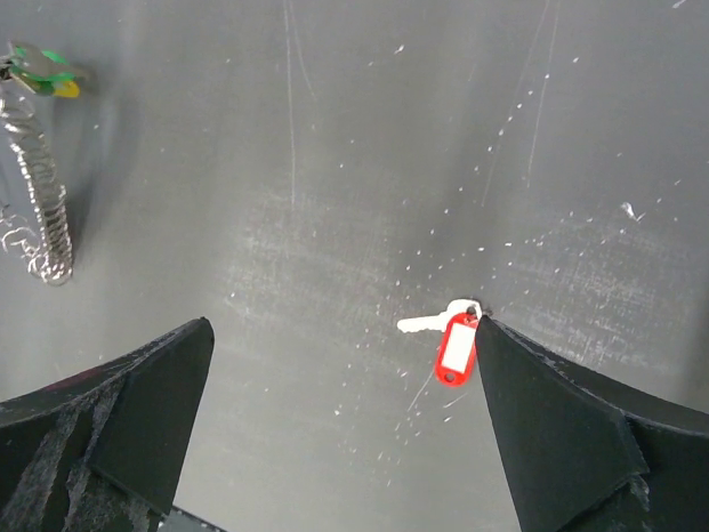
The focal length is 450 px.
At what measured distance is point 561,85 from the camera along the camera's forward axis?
0.245 metres

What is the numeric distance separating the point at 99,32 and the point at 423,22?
24.1 centimetres

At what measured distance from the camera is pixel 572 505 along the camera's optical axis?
86 mm

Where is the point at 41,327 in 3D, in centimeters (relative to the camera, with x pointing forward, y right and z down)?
(38.4, -27.2, 5.3)

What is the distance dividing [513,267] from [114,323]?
1.006ft

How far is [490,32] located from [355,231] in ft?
0.457

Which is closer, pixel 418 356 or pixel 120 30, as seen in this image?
pixel 418 356

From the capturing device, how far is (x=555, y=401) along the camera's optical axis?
0.308 ft

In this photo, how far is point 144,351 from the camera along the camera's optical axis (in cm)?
11.0

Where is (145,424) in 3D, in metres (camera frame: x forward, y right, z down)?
(0.101, -0.047, 0.036)

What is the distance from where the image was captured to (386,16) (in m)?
0.268

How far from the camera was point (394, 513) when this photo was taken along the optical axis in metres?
0.307

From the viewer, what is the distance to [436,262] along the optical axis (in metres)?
0.277

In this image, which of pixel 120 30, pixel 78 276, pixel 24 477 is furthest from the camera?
pixel 78 276

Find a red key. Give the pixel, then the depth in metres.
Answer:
[452,347], 0.278 metres

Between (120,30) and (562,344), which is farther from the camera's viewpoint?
(120,30)

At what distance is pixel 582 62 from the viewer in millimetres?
240

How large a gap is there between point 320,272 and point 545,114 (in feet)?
0.544
